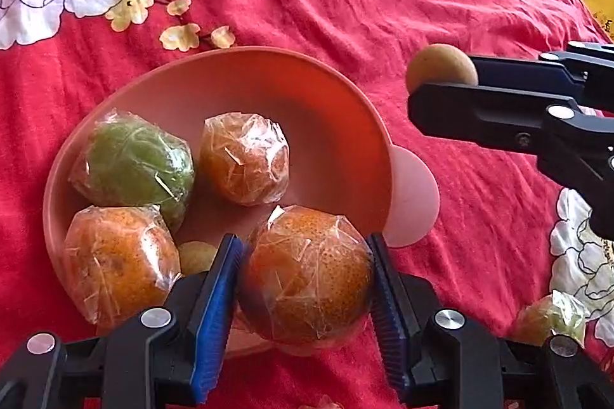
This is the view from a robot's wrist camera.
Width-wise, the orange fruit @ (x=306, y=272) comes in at 3.4 centimetres.
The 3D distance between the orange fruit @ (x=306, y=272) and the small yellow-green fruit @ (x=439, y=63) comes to 8.0 centimetres.
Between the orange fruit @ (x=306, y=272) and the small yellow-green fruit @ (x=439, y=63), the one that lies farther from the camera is the small yellow-green fruit.
